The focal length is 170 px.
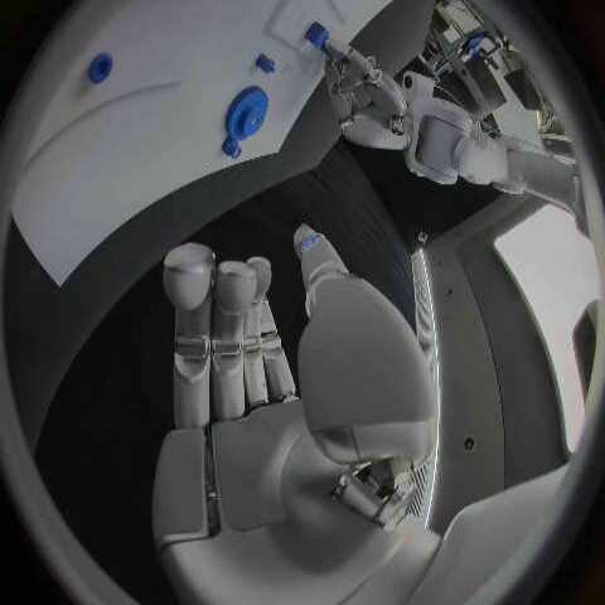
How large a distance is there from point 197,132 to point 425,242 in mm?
3208

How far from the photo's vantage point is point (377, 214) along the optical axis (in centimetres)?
193.7

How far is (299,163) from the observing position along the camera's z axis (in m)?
0.48

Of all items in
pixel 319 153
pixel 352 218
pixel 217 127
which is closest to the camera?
pixel 217 127

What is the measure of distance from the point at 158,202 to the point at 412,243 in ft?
10.60

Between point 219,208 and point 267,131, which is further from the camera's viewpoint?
point 219,208

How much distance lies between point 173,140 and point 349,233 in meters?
1.38

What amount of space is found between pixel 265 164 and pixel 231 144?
6.87 inches

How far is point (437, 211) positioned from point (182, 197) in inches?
120.12

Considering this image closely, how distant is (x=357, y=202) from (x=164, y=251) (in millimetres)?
1805

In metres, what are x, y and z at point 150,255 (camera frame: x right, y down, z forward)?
(-0.229, -0.058, 0.204)

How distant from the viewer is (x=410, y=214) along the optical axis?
2254mm

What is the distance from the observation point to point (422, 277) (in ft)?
6.83

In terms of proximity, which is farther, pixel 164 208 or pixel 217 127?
pixel 164 208

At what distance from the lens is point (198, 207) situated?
24.2cm

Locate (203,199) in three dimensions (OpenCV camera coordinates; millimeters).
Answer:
(-157, -137, 241)

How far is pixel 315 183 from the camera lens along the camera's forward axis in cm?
121.9

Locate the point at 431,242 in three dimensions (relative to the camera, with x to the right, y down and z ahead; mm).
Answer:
(2209, -780, 2230)

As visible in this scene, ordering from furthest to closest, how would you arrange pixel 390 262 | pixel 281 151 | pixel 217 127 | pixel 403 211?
pixel 403 211 > pixel 390 262 > pixel 281 151 > pixel 217 127

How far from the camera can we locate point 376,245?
5.357 feet

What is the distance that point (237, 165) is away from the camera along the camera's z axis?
0.25 meters

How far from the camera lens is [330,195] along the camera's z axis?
131.1cm

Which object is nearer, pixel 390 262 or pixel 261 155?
pixel 261 155
